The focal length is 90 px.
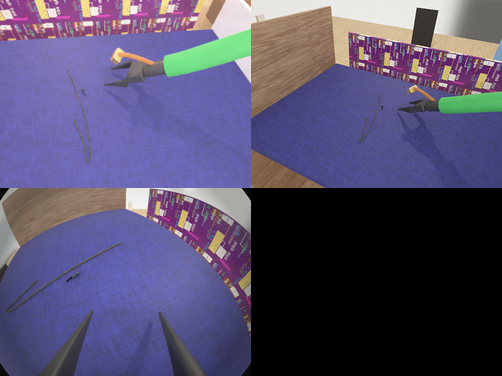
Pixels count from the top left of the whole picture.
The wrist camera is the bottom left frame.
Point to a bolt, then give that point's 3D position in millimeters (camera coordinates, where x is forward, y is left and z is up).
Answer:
[73, 275], at (141, 88, 10)

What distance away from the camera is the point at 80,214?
40.5cm

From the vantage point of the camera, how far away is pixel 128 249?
0.630 feet

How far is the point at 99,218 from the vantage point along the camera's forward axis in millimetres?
338

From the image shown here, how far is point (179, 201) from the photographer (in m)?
0.291

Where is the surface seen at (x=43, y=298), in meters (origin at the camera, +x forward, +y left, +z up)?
(0.119, 0.147, -0.031)

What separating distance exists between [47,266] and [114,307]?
195mm

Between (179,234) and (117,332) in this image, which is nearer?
(117,332)

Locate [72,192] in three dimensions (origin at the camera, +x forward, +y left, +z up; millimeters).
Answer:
(276, 290, 486)

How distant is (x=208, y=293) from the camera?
0.130 metres

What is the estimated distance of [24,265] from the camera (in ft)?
0.573

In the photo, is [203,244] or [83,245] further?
[203,244]

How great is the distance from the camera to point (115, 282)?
142mm

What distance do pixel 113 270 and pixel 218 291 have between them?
234mm

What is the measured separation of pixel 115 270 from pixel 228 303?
0.860 ft

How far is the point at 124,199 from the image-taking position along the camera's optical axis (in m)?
0.431

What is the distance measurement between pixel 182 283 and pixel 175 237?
183 millimetres

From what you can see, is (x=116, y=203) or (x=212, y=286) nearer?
(x=212, y=286)
